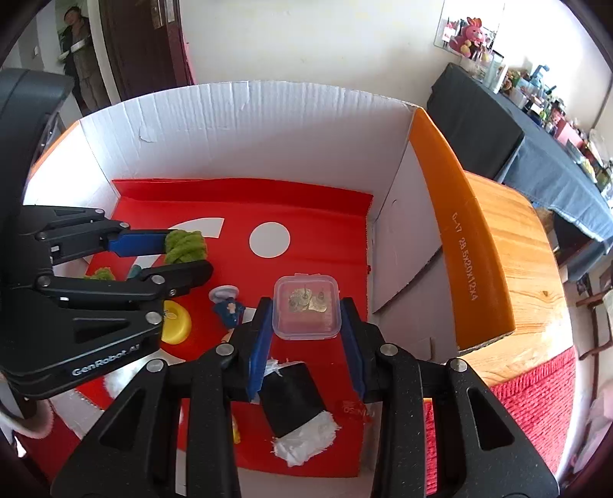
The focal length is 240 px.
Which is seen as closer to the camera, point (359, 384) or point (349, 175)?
point (359, 384)

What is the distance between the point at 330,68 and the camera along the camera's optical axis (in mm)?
774

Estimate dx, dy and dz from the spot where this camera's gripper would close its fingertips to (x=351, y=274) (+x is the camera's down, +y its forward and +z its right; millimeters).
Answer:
(-19, 15, 28)

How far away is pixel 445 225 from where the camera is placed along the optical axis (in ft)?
0.22

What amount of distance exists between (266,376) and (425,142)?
0.415ft

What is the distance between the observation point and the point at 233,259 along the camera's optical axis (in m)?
0.15

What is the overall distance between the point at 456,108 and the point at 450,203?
808 millimetres

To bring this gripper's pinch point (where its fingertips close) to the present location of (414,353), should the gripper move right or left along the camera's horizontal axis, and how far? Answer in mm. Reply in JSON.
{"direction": "right", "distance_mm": 42}

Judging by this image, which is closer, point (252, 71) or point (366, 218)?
point (366, 218)

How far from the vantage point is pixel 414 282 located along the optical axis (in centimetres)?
9.3

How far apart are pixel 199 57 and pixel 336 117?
108.2cm

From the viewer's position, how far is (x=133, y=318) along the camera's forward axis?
0.07 m

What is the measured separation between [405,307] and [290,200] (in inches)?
4.06

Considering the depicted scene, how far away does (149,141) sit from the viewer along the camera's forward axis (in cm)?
12.6

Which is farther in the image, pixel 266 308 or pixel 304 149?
pixel 304 149

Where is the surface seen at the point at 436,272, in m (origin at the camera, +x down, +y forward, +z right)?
(0.009, 0.075, 0.047)

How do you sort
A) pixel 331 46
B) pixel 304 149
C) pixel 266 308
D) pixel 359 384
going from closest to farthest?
1. pixel 359 384
2. pixel 266 308
3. pixel 304 149
4. pixel 331 46

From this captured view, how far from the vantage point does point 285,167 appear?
141mm

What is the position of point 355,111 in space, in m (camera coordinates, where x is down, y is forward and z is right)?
(-0.069, 0.104, 0.026)

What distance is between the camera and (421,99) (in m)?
0.79

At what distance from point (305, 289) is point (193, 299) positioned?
0.07m

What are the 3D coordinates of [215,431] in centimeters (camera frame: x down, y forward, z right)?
(4.5, 4.1, -2.2)

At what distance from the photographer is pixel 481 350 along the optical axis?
0.12 m

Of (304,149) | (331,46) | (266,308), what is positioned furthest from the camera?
(331,46)

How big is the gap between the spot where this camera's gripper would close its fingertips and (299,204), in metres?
0.07

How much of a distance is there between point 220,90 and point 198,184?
2.88 inches

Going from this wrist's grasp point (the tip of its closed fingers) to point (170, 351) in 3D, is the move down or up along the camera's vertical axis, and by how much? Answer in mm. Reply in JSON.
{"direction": "down", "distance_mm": 26}
